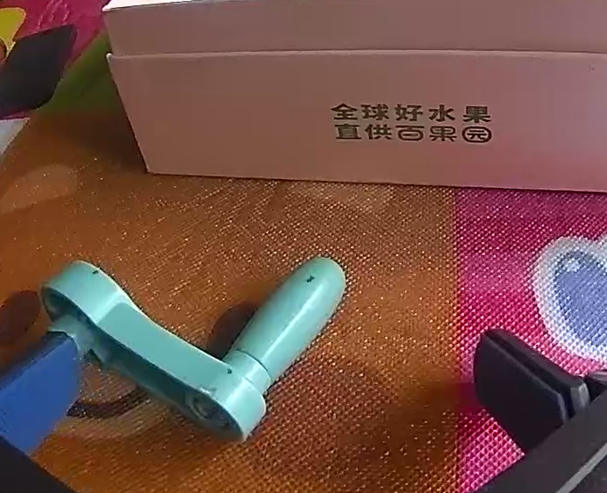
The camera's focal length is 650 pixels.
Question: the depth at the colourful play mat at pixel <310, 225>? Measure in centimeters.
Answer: ~21.0 centimeters.

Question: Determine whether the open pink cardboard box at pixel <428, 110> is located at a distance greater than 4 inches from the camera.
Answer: Yep.

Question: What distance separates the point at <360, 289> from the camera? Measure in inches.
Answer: ~7.4 inches.

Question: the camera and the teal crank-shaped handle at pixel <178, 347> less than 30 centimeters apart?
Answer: Yep.

